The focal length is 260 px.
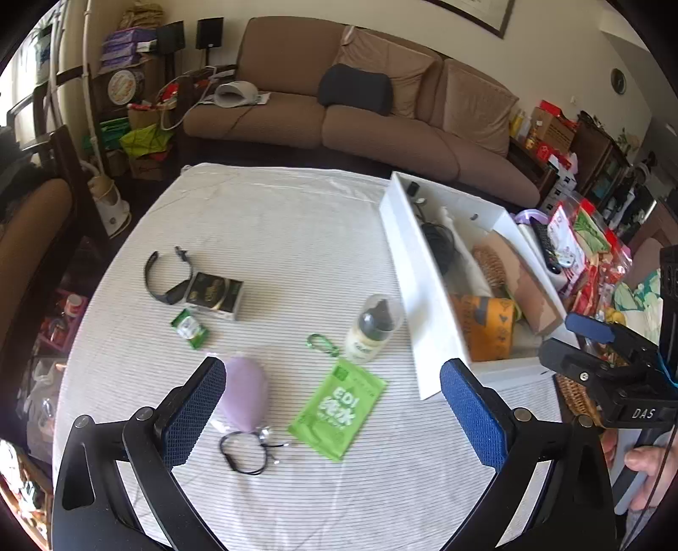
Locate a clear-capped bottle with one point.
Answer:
(373,326)

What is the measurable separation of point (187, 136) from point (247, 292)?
38.69 inches

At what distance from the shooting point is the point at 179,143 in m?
0.912

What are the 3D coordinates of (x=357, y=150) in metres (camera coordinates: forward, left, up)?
(0.972, -0.098, 0.537)

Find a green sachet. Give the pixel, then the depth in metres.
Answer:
[337, 407], 0.287 metres

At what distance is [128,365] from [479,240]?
0.683 metres

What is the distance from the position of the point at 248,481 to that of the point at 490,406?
0.268m

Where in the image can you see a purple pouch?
(246, 392)

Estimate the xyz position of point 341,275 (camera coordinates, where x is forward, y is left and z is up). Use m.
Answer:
(0.420, -0.014, 0.009)

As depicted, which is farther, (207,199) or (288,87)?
(288,87)

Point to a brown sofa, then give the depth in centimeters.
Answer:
[360,123], 96.4 centimeters

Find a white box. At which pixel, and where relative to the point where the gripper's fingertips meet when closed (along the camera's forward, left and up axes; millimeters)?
(428, 293), offset (189, -122, 20)

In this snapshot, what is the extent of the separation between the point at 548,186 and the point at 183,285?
5.814 ft

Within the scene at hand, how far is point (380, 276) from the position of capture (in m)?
0.435

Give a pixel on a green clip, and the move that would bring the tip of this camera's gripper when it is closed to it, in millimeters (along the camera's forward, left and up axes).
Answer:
(322, 343), offset (208, 14, -48)

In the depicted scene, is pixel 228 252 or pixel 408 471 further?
pixel 228 252

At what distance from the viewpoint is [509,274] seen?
0.404 meters

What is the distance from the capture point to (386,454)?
259 millimetres

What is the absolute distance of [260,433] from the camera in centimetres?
25.1

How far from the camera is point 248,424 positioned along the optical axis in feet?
0.812

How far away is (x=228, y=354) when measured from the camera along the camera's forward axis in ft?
0.990

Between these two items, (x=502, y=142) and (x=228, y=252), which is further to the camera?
(x=502, y=142)

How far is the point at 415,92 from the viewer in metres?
1.155
